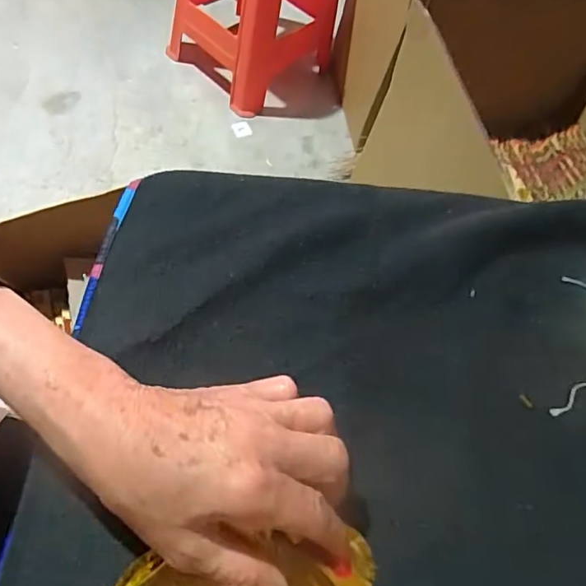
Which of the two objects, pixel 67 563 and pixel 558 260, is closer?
pixel 67 563

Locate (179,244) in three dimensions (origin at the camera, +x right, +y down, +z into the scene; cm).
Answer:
(-8.8, -3.7, 38.6)

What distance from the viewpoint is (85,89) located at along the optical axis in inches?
51.55

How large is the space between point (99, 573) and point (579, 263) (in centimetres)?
38.8

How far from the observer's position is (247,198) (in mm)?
416

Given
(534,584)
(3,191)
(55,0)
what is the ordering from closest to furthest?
(534,584) → (3,191) → (55,0)

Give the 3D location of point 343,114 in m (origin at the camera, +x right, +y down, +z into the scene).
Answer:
(0.137, -0.501, 1.427)

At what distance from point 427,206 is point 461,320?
9.4 centimetres

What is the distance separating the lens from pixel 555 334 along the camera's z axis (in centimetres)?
41.2

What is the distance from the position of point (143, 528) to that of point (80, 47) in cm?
151.2

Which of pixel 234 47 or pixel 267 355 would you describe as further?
pixel 234 47

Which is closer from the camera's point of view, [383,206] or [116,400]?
[116,400]

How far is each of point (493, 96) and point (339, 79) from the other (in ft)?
1.555

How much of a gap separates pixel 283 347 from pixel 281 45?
1.269 metres

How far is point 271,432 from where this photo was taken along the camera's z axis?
0.291m

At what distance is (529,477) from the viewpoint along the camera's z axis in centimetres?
36.5

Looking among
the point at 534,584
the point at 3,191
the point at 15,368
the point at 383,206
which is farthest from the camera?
the point at 3,191

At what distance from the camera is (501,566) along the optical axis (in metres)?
0.345

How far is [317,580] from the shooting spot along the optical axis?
31.4 centimetres

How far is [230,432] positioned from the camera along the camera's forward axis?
280 millimetres

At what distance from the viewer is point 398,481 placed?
1.155ft

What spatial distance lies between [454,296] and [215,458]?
0.738 ft

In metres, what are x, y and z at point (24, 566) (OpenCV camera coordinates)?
(-0.149, 0.147, 0.293)
